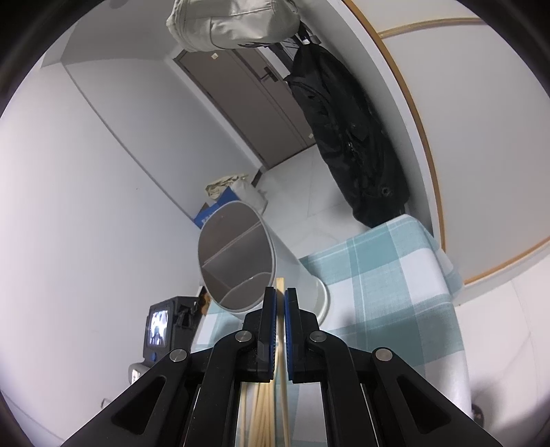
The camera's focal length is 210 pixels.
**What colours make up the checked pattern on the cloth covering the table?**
Blue-green and white

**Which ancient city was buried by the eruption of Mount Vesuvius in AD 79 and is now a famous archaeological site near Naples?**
The city was Pompeii.

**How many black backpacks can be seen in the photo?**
There is one black backpack.

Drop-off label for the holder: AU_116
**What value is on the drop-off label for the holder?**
The drop-off label for the holder reads AU_116.

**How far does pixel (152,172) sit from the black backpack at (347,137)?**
55.5 in

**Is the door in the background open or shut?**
The door in the background is shut.

